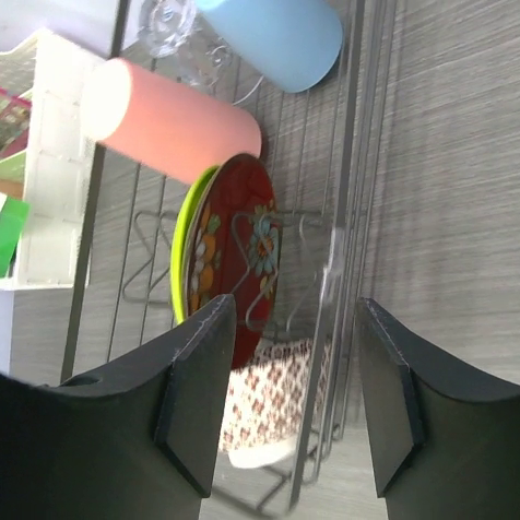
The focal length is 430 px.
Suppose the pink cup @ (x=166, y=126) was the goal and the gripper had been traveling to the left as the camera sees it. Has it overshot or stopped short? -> stopped short
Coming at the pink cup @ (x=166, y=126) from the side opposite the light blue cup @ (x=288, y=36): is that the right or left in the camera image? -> left
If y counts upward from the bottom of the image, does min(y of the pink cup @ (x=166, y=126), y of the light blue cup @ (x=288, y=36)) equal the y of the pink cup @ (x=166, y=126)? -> yes
